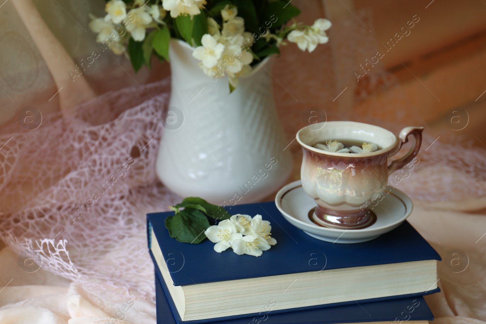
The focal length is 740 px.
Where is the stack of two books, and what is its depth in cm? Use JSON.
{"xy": [292, 299], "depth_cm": 56.1}
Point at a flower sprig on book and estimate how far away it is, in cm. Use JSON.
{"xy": [219, 234], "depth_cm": 58.4}
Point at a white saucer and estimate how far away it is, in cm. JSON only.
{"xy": [305, 203], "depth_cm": 63.6}
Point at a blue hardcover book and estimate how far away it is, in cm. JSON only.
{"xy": [288, 270], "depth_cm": 55.2}
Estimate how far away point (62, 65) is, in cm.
74.8
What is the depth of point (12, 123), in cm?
73.4
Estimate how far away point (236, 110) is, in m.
0.70
